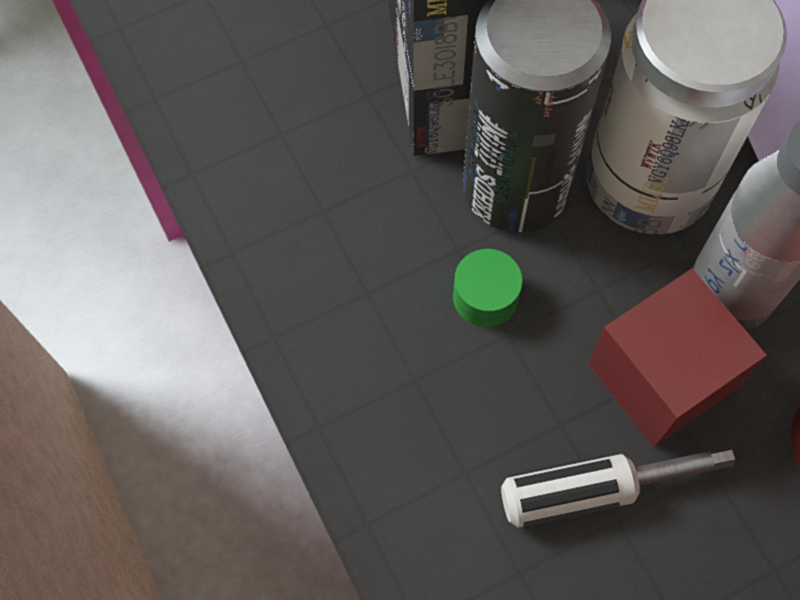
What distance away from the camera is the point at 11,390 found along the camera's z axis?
3.250ft

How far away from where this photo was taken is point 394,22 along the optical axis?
0.57 metres

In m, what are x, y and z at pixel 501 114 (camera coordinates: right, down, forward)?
(0.041, -0.075, 0.451)

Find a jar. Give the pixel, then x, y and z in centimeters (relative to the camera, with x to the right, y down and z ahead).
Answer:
(681,107), at (11.2, -7.7, 44.3)

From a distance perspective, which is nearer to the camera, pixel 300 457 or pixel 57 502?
pixel 300 457

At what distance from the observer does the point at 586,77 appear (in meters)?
0.43

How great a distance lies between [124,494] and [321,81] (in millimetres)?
858

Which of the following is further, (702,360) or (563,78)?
(702,360)

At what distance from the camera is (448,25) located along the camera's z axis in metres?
0.47

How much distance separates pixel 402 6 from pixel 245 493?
2.965 ft

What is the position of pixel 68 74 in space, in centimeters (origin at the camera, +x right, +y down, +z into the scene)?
(-45.8, -31.2, 153.6)

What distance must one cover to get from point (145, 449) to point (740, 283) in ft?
3.23

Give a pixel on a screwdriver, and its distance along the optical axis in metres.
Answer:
(594, 485), 0.477 metres

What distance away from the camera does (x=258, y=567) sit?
128.0 centimetres

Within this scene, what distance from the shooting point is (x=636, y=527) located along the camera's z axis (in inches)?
19.39

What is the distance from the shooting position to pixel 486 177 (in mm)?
505

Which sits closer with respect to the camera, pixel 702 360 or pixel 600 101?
pixel 702 360

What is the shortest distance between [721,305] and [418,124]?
166 millimetres

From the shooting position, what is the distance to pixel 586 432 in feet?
1.67
